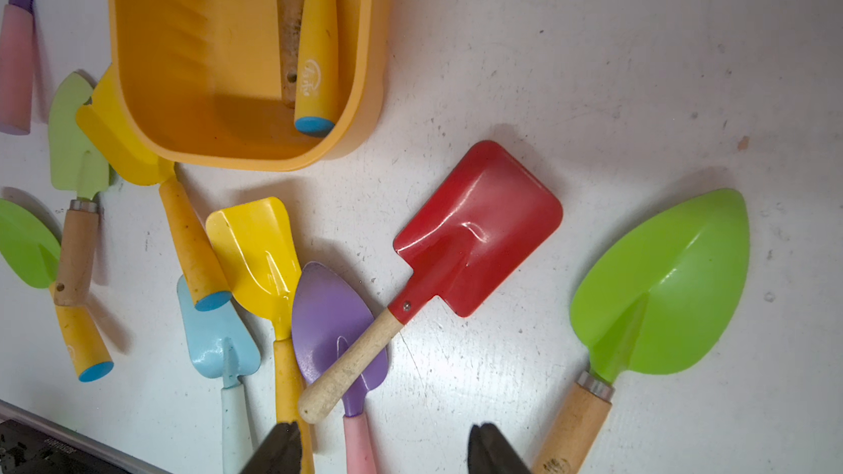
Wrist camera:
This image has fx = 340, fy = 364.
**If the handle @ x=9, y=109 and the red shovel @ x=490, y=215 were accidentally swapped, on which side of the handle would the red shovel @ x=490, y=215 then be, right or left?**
Left

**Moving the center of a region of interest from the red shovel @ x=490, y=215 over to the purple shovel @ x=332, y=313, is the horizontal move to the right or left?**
Left

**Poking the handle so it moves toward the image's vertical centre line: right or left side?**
Left

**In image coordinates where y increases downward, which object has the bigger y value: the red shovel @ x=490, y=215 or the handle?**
The red shovel

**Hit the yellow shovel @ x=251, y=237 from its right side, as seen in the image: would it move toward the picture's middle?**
No

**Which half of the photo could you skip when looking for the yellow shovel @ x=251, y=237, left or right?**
Right

